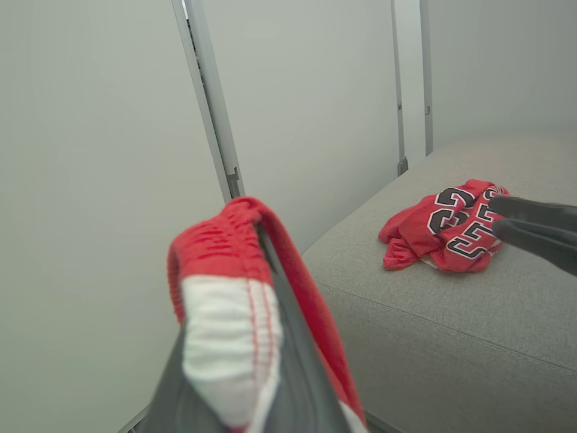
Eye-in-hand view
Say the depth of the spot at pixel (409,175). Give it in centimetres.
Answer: 85.2
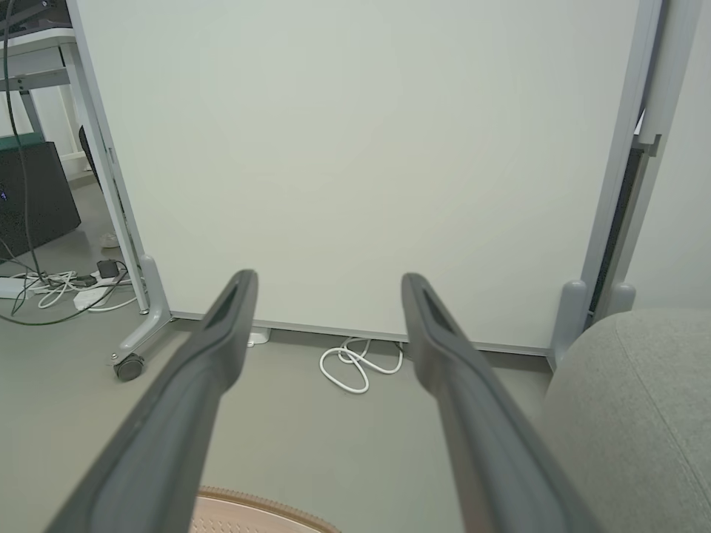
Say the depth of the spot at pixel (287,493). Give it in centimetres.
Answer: 58.5
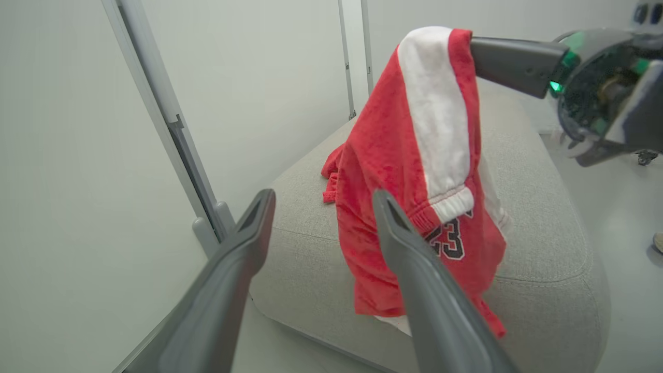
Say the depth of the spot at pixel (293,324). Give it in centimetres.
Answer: 47.4
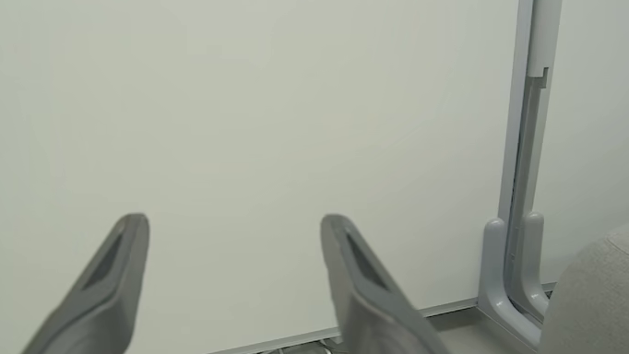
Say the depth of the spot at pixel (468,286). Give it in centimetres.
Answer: 90.4
